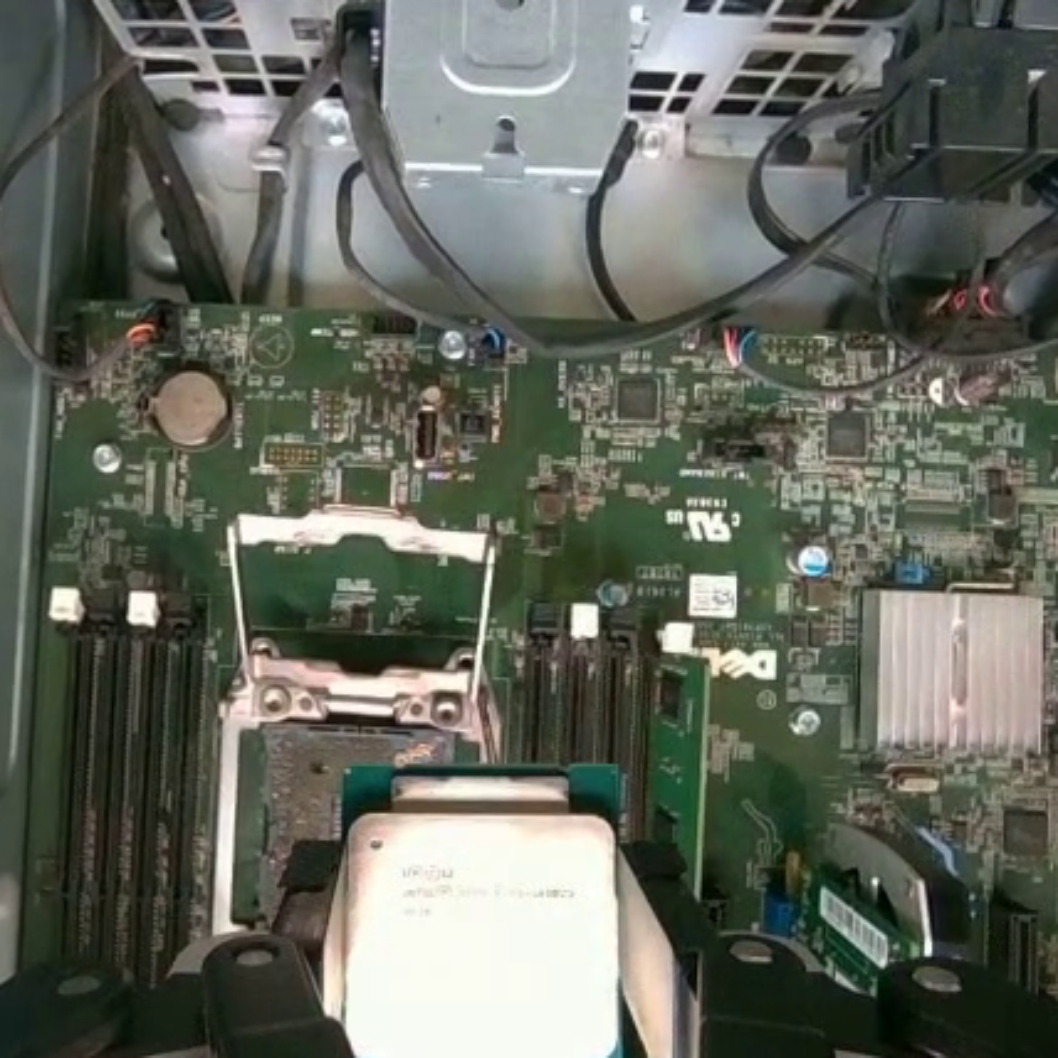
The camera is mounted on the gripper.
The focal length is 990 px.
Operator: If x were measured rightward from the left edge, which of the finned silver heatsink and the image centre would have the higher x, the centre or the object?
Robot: the object
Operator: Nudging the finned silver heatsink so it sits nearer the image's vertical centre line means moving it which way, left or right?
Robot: left
